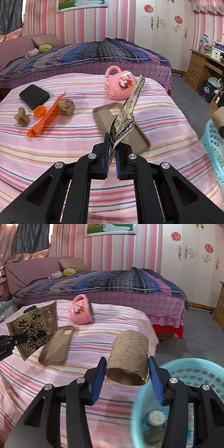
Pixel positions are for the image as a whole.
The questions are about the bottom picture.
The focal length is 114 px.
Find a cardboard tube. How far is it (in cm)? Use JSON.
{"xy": [129, 357], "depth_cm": 11.5}
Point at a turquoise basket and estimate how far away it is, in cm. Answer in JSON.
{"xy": [218, 374], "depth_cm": 18.8}
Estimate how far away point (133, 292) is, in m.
0.823
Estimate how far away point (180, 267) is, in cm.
176.9
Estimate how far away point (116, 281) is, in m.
0.906
